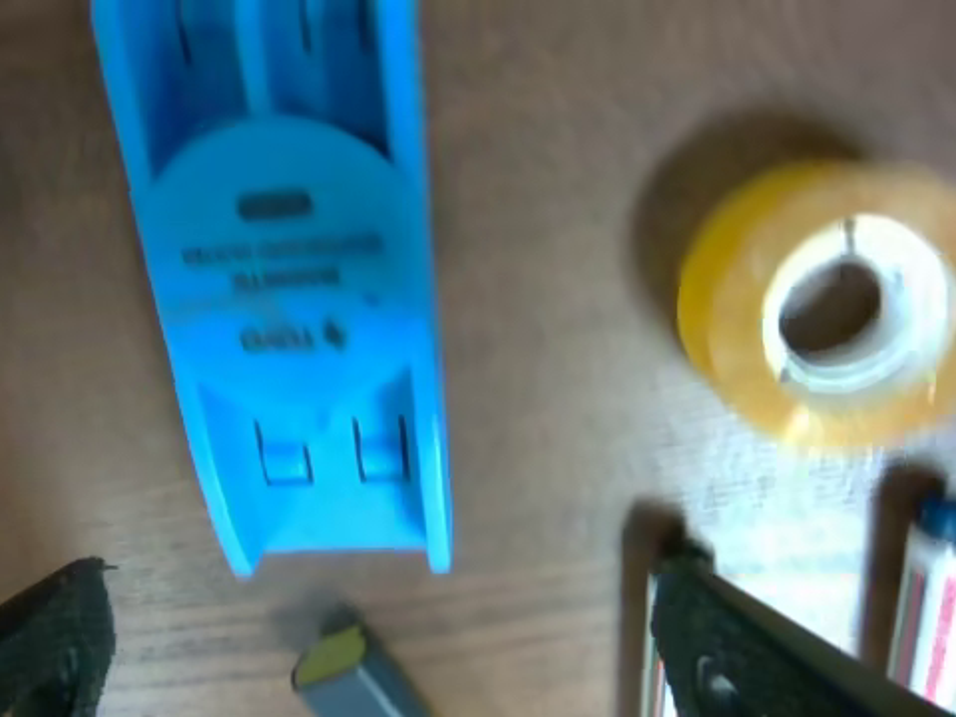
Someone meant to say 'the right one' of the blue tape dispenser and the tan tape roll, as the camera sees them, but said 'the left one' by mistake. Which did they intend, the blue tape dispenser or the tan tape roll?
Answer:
the tan tape roll
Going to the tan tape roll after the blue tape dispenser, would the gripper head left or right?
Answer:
right
